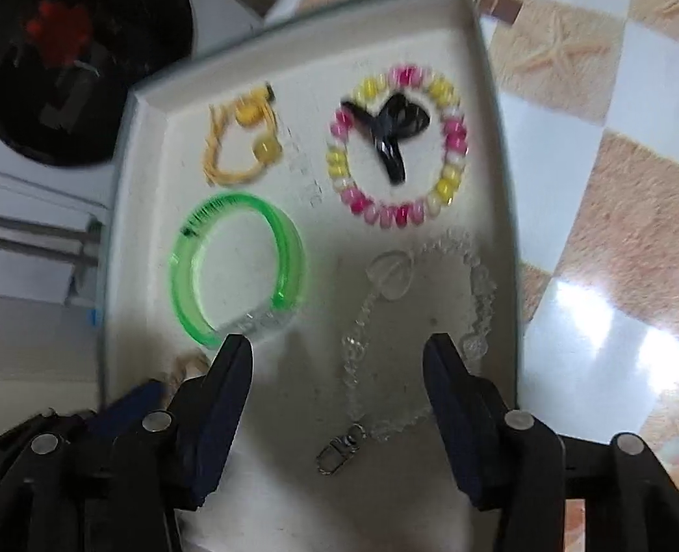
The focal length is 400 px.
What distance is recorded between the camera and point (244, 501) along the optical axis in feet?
0.61

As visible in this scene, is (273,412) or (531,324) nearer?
(531,324)

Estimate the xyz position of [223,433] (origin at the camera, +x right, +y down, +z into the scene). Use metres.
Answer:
(-0.028, 0.039, 0.091)

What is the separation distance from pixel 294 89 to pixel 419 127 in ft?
0.26

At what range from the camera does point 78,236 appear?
1.924 ft

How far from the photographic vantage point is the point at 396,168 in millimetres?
160

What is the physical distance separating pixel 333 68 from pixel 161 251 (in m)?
0.15

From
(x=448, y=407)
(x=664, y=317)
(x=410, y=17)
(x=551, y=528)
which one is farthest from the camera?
(x=410, y=17)

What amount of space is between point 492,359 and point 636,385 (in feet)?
0.20

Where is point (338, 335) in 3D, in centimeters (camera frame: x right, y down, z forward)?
(0.0, 2.5, 17.0)

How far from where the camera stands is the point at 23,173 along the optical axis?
1.962ft

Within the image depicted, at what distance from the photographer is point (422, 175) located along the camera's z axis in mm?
161

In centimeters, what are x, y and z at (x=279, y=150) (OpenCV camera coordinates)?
(-3.0, -6.3, 19.3)

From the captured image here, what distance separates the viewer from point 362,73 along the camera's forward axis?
0.587 ft

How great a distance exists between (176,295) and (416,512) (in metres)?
0.16

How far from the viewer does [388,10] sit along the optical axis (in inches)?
6.04

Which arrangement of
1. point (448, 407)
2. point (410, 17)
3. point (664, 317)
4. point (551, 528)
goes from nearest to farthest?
point (551, 528)
point (448, 407)
point (664, 317)
point (410, 17)

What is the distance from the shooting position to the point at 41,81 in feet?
1.72

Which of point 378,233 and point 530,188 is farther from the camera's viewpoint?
point 378,233

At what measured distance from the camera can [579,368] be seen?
13.0cm

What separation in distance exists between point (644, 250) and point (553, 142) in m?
0.06

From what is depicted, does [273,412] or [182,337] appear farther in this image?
[182,337]

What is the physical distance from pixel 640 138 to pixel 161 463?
0.19 metres
